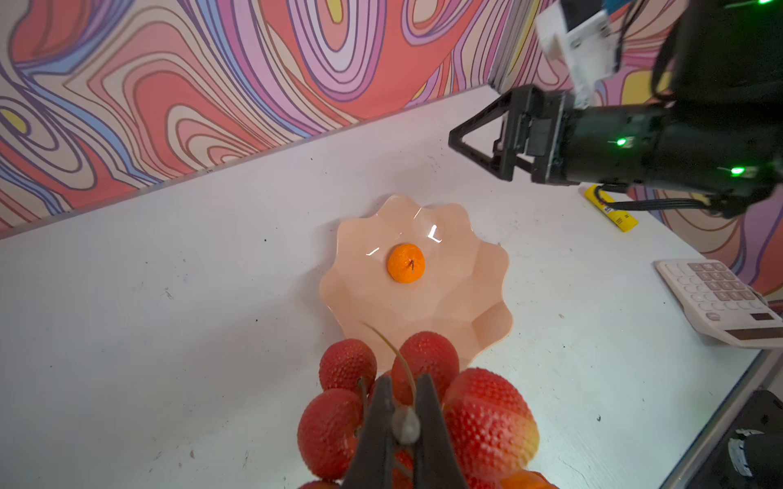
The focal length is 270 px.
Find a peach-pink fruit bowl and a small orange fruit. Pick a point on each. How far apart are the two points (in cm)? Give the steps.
Peach-pink fruit bowl: pixel (452, 302), depth ≈ 39.8 cm
Small orange fruit: pixel (406, 258), depth ≈ 39.4 cm
Gap across the image ≈ 9.0 cm
Depth gap = 39.8 - 39.4 = 0.4 cm
Total distance = √(gap across the image² + depth gap²) = √(9.0² + 0.4²) = 9.0 cm
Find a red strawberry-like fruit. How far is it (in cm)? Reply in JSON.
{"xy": [490, 423], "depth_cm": 8.9}
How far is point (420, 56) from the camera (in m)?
0.63
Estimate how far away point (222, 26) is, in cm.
42.1
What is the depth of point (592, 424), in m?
0.34
